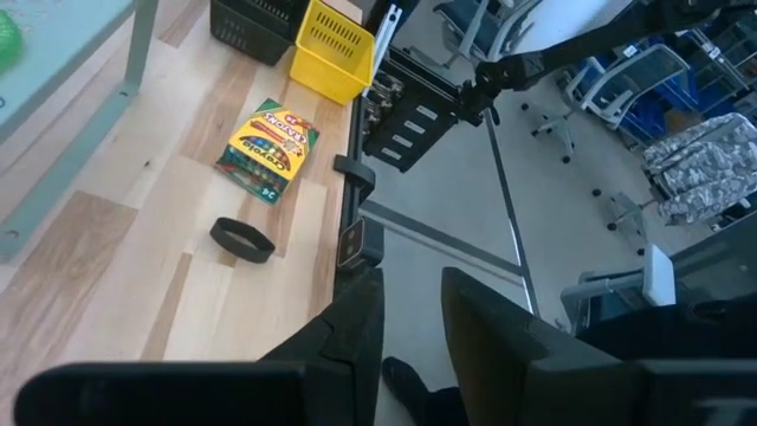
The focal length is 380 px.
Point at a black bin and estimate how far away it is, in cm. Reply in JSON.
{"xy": [253, 24], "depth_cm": 46.8}
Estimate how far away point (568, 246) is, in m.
2.645
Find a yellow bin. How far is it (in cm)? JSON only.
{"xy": [337, 40], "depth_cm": 61.7}
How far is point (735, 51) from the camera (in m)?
3.928
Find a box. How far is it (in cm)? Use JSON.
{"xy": [269, 147], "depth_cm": 40.3}
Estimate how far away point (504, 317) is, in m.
0.074
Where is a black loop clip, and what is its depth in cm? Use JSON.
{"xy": [253, 252], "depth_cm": 34.5}
